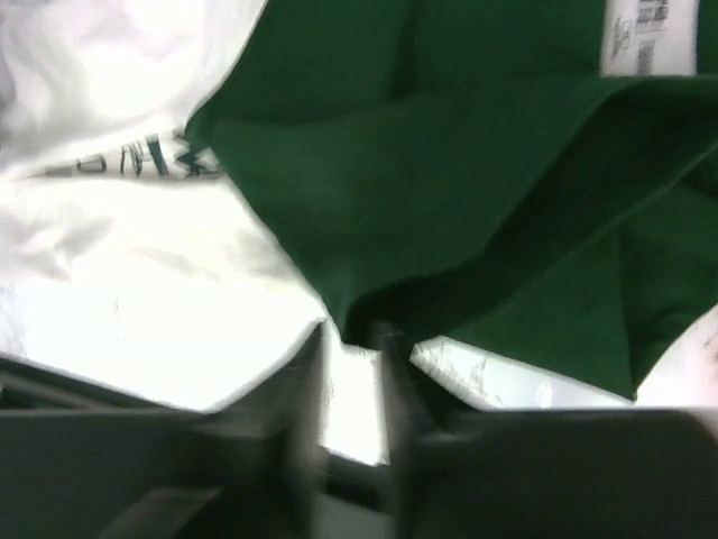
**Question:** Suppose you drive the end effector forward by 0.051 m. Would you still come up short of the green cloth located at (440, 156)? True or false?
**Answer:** true

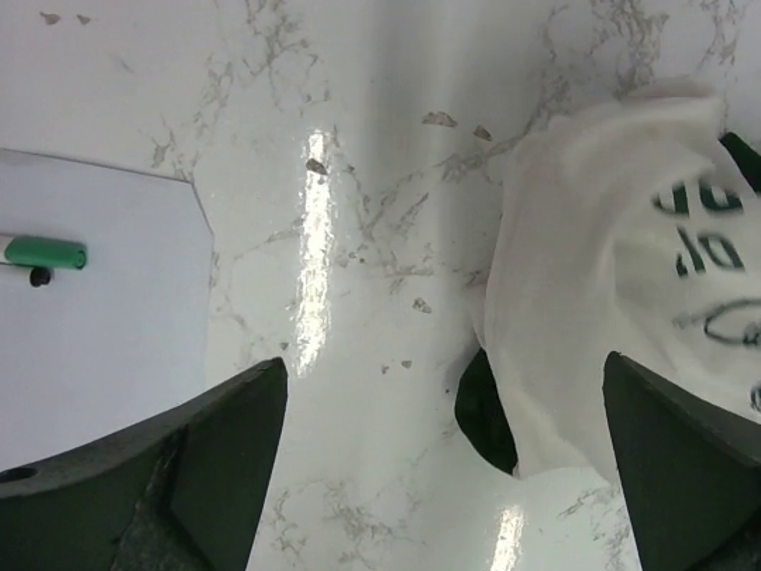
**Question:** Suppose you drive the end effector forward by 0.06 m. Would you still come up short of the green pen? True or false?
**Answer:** true

